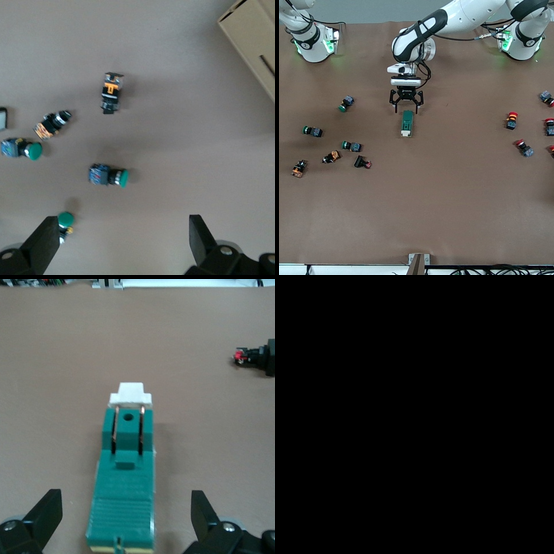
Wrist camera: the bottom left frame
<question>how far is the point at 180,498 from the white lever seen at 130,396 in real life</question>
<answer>97mm</answer>
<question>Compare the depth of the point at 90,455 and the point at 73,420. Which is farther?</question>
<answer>the point at 73,420</answer>
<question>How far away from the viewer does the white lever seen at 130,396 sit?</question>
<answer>199mm</answer>
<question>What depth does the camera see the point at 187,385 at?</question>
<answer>295mm</answer>
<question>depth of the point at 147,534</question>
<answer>138mm</answer>
